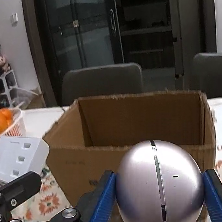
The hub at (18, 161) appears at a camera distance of 15.7 cm.
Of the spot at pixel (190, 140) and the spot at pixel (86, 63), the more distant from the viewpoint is the spot at pixel (86, 63).
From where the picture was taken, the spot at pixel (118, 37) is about 149.0 cm away.
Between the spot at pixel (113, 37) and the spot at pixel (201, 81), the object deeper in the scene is the spot at pixel (113, 37).
